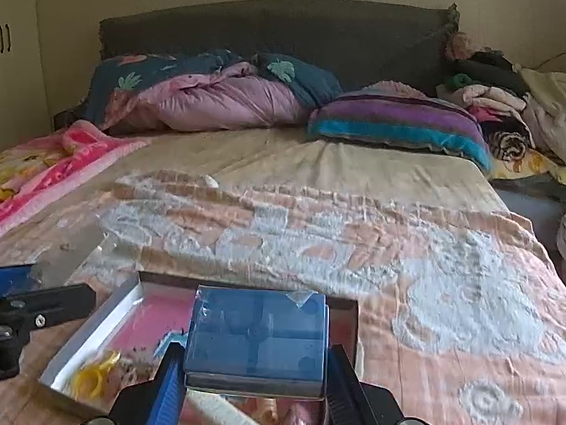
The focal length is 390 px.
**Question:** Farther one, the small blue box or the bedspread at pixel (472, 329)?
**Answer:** The bedspread is further away.

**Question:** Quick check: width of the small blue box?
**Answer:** 3.9 centimeters or so.

